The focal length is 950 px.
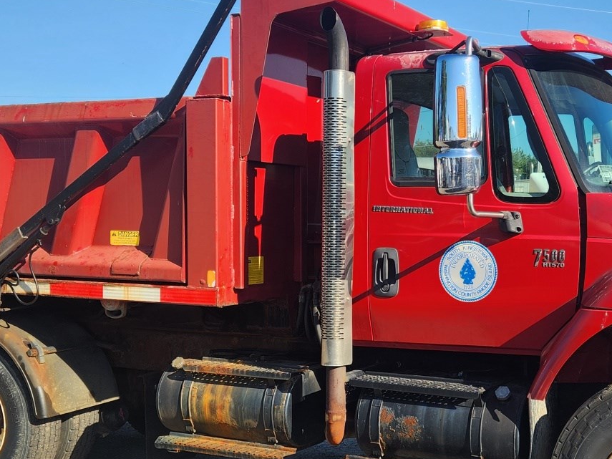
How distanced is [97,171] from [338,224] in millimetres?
1582

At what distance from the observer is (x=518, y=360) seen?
5.24m

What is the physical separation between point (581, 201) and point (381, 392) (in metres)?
1.48

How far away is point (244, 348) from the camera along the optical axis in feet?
19.8

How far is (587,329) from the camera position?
441 centimetres

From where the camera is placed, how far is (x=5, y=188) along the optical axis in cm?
627

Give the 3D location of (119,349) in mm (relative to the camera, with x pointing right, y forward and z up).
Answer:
(-1259, 6516, -821)

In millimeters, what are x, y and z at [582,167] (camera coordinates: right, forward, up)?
(1410, 4835, 317)

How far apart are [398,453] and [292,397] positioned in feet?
2.34

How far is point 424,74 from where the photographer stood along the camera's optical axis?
5189 mm

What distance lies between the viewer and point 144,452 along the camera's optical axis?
7.24 meters

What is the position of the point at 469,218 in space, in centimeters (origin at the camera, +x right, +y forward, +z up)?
(86, 498, 6)

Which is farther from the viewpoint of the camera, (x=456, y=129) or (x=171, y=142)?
(x=171, y=142)

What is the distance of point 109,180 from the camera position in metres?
5.87

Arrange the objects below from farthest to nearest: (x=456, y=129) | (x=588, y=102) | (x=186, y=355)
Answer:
(x=186, y=355)
(x=588, y=102)
(x=456, y=129)

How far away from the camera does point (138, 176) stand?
577 centimetres

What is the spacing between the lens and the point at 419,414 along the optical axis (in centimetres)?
492

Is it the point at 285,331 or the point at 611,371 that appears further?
the point at 285,331

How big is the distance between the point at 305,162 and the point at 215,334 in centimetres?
124

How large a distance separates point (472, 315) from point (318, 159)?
1.50 meters

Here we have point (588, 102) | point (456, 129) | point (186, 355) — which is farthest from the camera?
point (186, 355)

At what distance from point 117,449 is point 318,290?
282 centimetres
